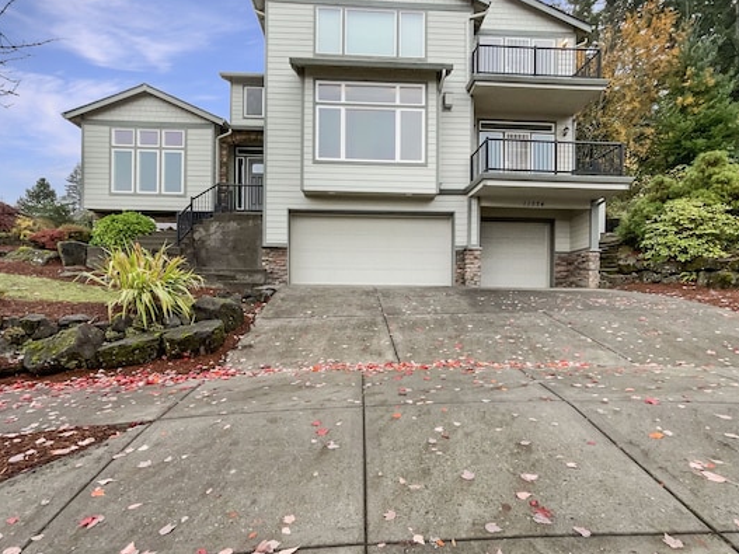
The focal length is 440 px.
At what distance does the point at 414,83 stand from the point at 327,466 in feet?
35.4

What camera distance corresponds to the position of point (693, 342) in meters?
6.24

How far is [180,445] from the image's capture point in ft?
10.7

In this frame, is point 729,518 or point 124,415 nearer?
point 729,518

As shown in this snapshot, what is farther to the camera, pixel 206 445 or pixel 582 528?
pixel 206 445

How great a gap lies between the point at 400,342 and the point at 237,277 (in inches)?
238

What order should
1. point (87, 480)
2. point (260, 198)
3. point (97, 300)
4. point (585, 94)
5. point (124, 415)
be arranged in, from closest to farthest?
point (87, 480) < point (124, 415) < point (97, 300) < point (585, 94) < point (260, 198)

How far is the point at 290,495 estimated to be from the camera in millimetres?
2570

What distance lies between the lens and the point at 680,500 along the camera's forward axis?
8.00 ft

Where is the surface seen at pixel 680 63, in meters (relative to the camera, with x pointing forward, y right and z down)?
(17.16, 12.41, -8.50)

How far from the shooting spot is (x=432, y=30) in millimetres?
12060

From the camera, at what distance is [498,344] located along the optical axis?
646 cm

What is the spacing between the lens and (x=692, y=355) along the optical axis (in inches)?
229

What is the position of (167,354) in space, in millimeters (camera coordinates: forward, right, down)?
(6013, -2717, 1036)

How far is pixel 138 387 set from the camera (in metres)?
4.92

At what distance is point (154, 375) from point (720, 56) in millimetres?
30050

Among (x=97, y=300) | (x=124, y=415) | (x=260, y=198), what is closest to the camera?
(x=124, y=415)

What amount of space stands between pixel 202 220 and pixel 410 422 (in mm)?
11014

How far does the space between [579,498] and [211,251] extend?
441 inches

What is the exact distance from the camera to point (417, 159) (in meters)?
11.5

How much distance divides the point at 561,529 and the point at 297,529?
1.34 m

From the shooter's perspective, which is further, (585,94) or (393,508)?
(585,94)

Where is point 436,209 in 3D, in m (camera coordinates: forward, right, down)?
(12.15, 1.87, -1.87)
